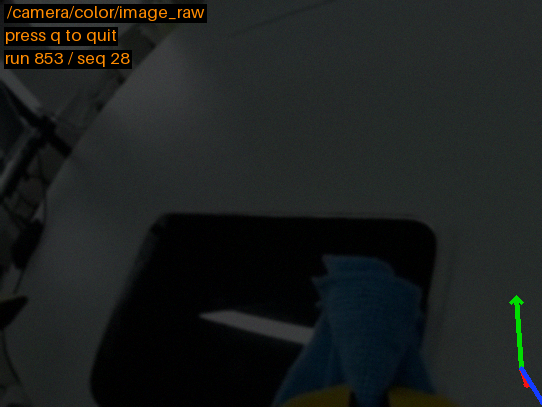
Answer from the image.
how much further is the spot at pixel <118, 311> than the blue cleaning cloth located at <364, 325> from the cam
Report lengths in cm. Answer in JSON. {"answer_cm": 15.2}
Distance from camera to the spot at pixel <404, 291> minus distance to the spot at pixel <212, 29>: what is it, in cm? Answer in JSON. {"answer_cm": -55.0}
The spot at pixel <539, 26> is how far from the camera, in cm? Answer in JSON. {"answer_cm": 19.1}
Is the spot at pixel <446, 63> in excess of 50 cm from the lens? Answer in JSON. {"answer": false}
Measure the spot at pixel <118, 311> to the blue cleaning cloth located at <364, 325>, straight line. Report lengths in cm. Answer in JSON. {"answer_cm": 21.7}
